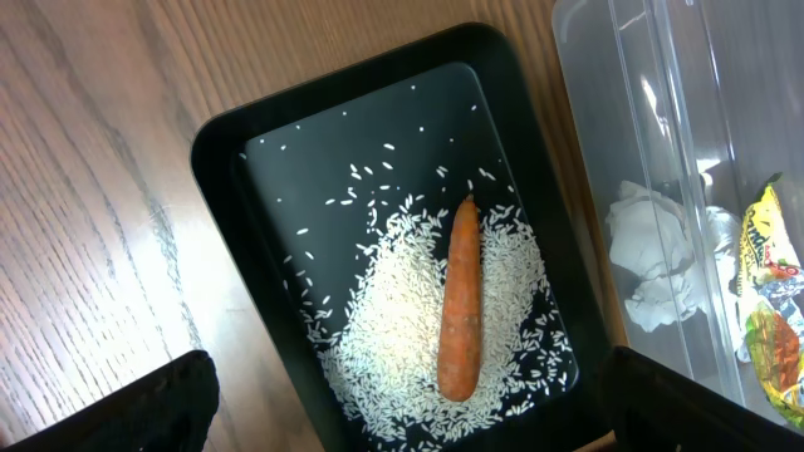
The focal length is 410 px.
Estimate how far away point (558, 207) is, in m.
0.25
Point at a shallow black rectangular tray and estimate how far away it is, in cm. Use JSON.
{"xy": [434, 98], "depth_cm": 26.2}
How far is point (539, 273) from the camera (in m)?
0.29
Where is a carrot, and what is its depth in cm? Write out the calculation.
Pixel: (461, 327)
Edges: (455, 401), (473, 203)
Apparent span = sqrt((473 - 455)^2 + (401 - 203)^2) = 199 px
Actual span: about 12.8 cm
Distance from the camera = focal length * actual span / apparent span = 410 * 12.8 / 199 = 26.4 cm
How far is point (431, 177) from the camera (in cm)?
26.7
